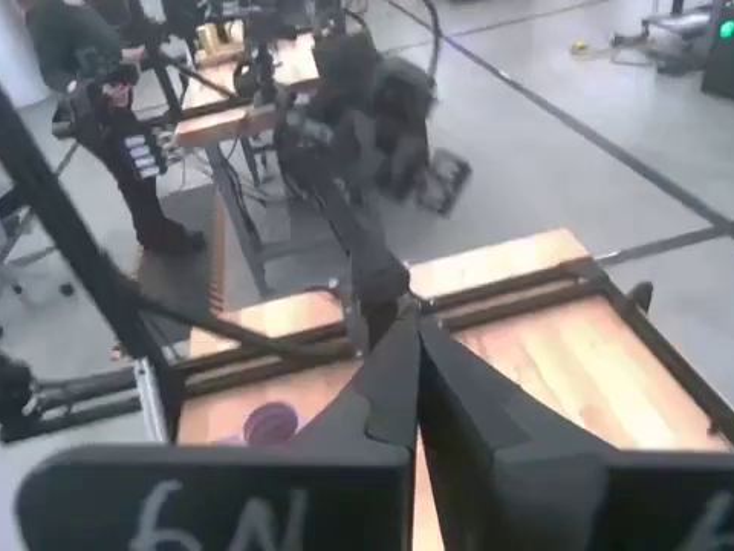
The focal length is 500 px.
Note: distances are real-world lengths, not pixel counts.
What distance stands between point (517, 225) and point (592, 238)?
0.33 metres

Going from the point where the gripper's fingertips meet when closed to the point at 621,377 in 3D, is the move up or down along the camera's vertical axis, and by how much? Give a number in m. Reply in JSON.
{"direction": "down", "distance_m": 0.125}

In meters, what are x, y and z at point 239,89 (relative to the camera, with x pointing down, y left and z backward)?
(-0.742, 0.510, -1.975)

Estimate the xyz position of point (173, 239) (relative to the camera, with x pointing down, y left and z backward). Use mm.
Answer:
(-211, 1132, -2893)

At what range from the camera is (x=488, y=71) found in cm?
391.6

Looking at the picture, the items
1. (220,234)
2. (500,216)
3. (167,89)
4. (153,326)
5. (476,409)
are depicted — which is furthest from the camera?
(220,234)

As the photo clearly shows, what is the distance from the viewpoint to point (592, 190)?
2.44m

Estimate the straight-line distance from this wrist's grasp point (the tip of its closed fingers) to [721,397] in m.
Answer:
0.68

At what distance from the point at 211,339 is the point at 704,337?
64.05 inches

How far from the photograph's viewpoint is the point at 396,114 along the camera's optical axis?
0.49 metres

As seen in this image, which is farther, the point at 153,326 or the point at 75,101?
the point at 75,101

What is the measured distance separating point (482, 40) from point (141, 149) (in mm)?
3632

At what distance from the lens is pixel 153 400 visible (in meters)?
0.74

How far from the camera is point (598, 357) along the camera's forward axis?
2.409ft

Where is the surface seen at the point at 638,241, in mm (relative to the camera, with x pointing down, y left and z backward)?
(-146, -1148, -2106)

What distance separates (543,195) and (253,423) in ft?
7.21

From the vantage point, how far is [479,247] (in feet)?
7.45

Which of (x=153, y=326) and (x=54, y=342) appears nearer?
(x=153, y=326)

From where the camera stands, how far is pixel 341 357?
0.82m

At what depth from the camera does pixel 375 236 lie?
2.543 feet

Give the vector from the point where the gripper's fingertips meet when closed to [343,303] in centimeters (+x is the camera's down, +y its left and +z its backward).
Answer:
(3.4, 5.3, -81.2)

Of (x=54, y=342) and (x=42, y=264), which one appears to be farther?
(x=42, y=264)

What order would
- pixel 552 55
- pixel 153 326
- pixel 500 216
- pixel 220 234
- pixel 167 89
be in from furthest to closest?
1. pixel 552 55
2. pixel 220 234
3. pixel 500 216
4. pixel 167 89
5. pixel 153 326

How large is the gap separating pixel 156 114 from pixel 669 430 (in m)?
2.05

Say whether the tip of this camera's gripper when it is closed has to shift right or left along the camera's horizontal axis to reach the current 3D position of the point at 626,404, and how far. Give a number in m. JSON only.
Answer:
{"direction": "right", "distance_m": 0.339}

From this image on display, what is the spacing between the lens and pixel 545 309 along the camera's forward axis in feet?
2.70

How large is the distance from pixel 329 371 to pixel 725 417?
539mm
